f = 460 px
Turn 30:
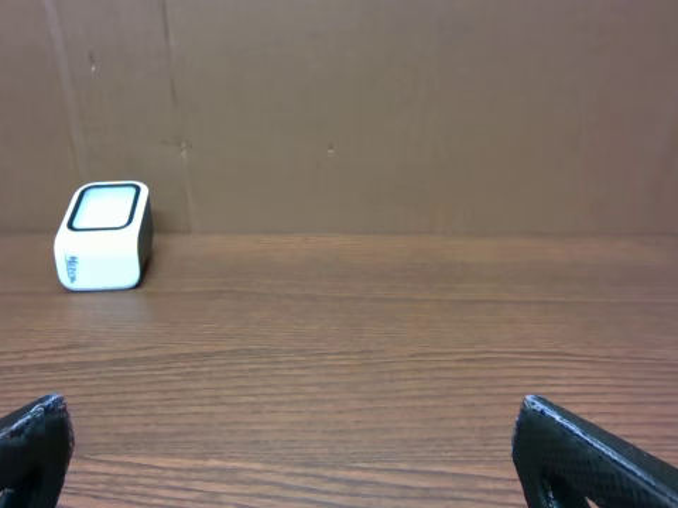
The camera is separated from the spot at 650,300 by 0.503 m.
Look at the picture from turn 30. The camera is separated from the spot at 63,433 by 0.087 m.
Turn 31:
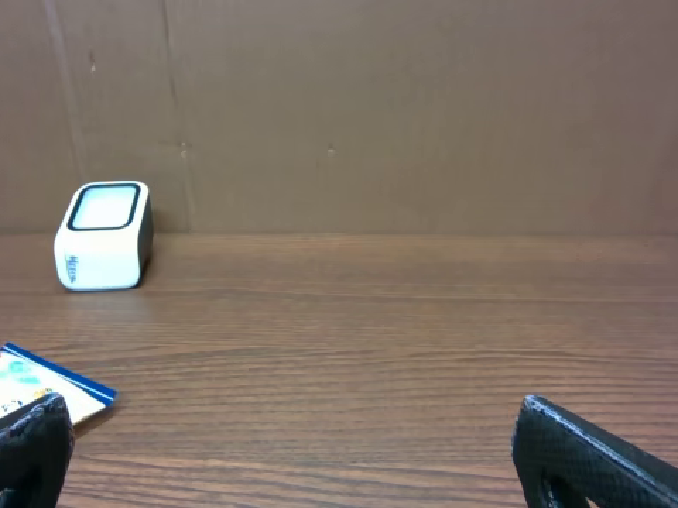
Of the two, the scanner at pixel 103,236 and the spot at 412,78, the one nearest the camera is the scanner at pixel 103,236.
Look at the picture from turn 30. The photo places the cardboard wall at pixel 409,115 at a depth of 0.580 m.
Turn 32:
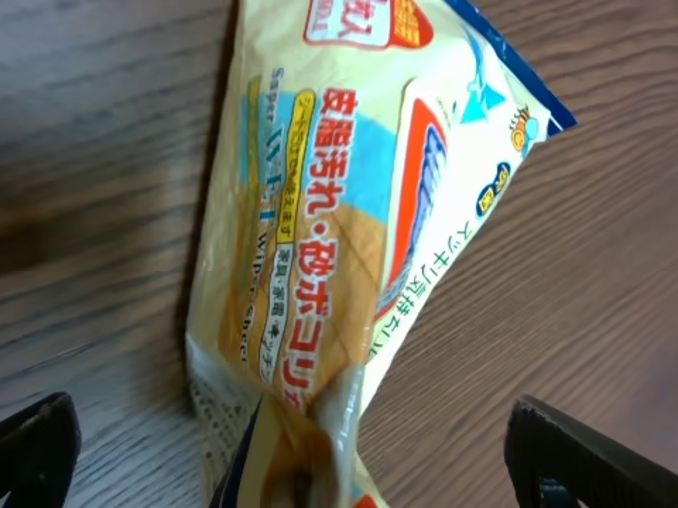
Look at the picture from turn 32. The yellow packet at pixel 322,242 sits 0.091 m from the camera.
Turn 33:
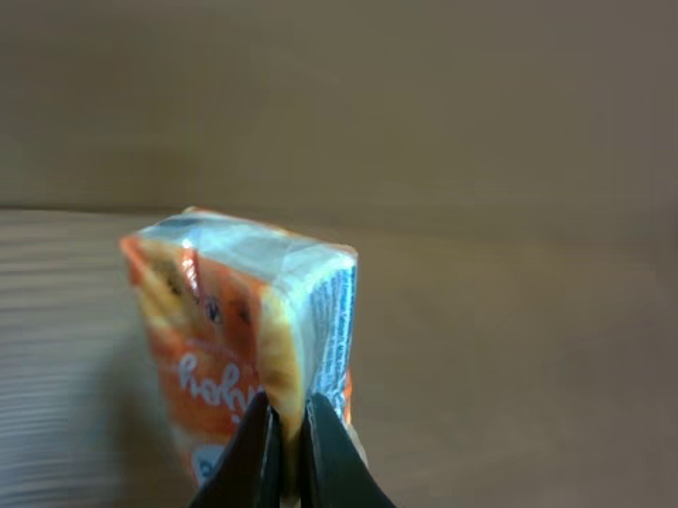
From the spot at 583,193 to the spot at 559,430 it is 0.226 m.
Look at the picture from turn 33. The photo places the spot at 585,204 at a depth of 0.437 m.
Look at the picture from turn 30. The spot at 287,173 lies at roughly 0.606 m from the camera.
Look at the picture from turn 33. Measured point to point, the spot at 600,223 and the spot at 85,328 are 0.424 m apart.
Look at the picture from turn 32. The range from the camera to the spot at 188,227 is 0.141 m.
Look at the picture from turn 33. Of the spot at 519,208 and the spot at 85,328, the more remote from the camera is the spot at 519,208.
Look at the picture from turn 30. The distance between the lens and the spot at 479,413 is 0.346 m.
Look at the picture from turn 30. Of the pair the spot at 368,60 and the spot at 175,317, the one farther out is the spot at 368,60.
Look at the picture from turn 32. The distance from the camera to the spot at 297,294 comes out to 0.090 m.
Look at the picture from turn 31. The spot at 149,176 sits 0.600 m from the camera.
